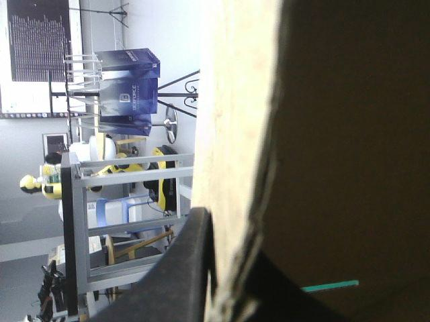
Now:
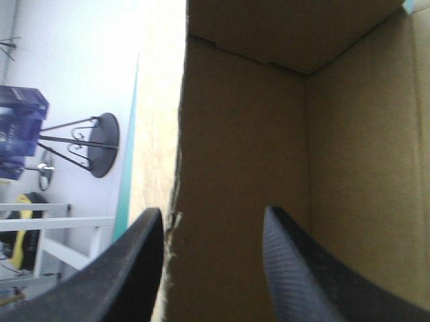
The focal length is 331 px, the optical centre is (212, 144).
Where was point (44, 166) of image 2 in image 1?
[168, 121]
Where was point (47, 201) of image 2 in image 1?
[176, 152]
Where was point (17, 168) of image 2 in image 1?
[146, 125]
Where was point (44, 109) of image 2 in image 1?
[156, 67]
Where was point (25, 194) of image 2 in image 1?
[158, 148]
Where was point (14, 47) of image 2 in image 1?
[125, 14]
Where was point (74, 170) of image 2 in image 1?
[193, 121]
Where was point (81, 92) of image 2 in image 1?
[187, 44]
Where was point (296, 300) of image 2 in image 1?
on the gripper
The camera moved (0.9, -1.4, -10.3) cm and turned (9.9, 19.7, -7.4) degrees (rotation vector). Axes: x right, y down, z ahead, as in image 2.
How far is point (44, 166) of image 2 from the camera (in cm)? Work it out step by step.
Match in image 1: (168, 121)
Lens distortion: small
Corrected for the turn = (168, 121) rotated by (-9.9, -19.7, 7.4) degrees = (41, 165)
Shift in x = 41 - 44 = -3 px, too small to triangulate
Estimated depth: about 333.8 cm
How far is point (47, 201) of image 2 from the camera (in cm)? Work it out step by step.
Match in image 1: (176, 152)
Lens distortion: small
Corrected for the turn = (176, 152) rotated by (-9.9, -19.7, 7.4) degrees = (44, 201)
Shift in x = 44 - 47 = -3 px, too small to triangulate
Estimated depth: about 323.8 cm
